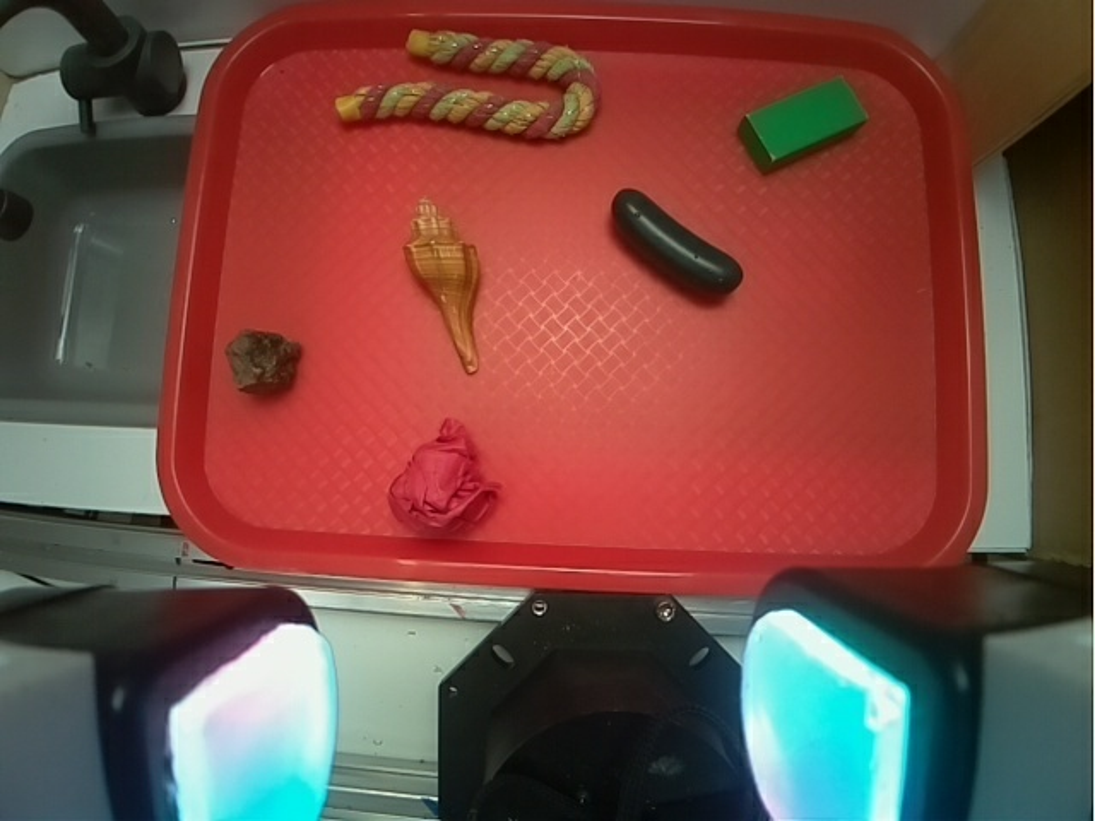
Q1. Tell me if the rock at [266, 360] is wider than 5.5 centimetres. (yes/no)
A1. no

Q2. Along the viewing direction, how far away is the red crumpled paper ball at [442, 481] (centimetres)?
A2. 24.9 centimetres

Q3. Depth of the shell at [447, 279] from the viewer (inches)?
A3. 10.9 inches

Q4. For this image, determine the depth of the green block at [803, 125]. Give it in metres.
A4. 0.289 metres

